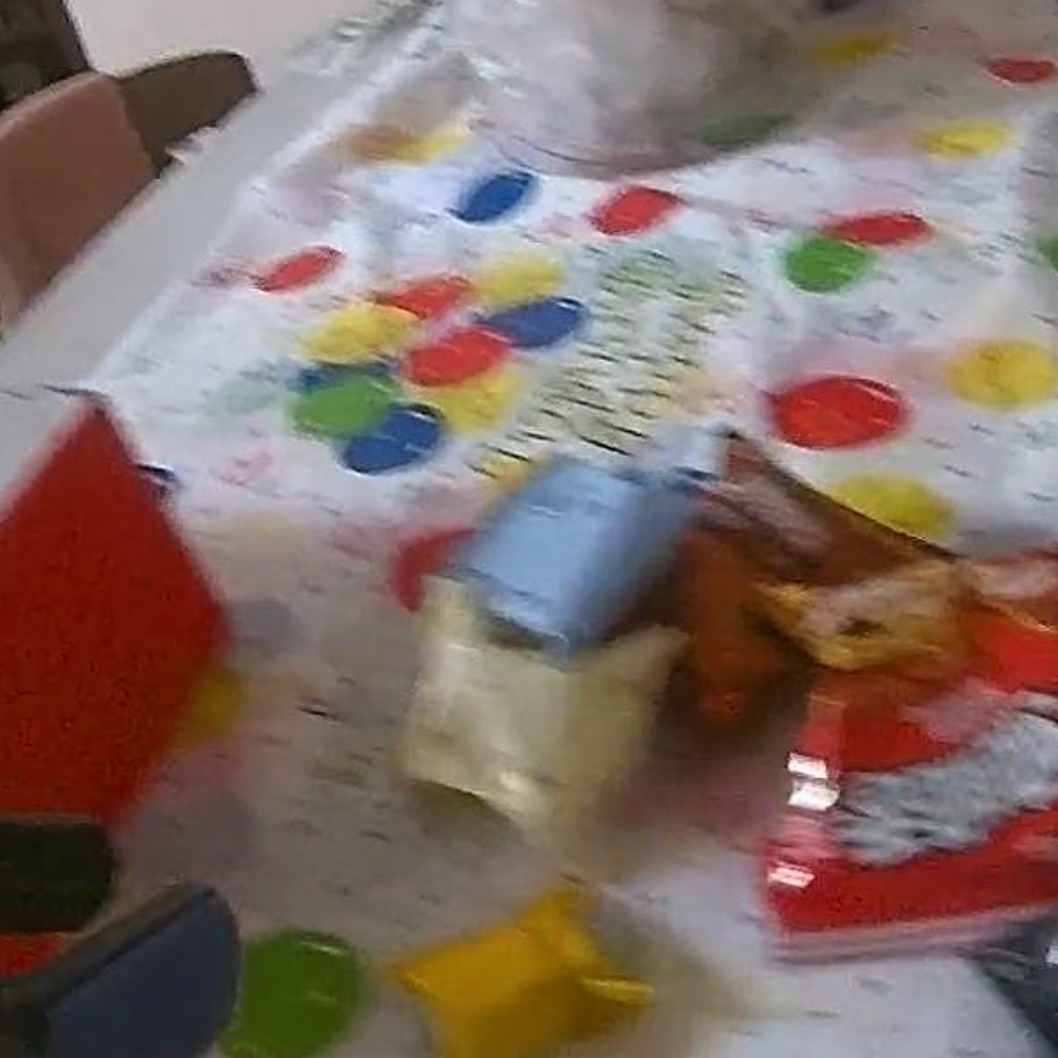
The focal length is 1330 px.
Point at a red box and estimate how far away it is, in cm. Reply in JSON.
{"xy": [78, 592], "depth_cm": 37.6}
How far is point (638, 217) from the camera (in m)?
0.59
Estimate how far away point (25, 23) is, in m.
2.76
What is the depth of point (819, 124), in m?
0.63
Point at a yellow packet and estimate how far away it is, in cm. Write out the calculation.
Position in the image: (520, 972)
Opposite edges: (489, 923), (552, 1057)
Size in pixels = √((552 - 489)² + (1057 - 923)²) = 148 px
Physical size ≈ 3.6 cm
Depth = focal length · physical size / size in pixels = 1330 · 3.6 / 148 = 32.4 cm
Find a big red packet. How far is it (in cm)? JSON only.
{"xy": [938, 784], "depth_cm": 31.6}
